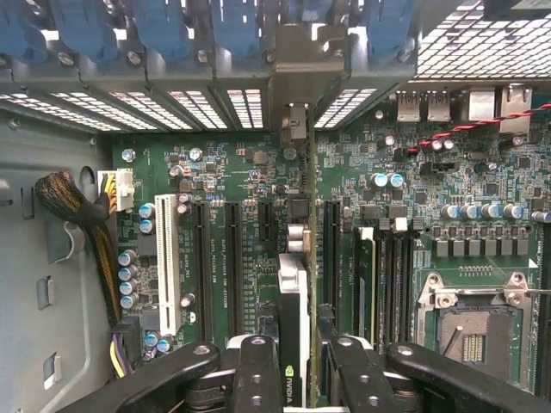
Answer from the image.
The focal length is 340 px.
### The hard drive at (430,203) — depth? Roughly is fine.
This photo doesn't show any hard drive.

### What's the depth to the spot at (193,194)? Roughly is fine.
21 centimeters.

### How far is it from the spot at (256,300) over to the motherboard at (405,171)? Roughly is fine.
13 centimeters.

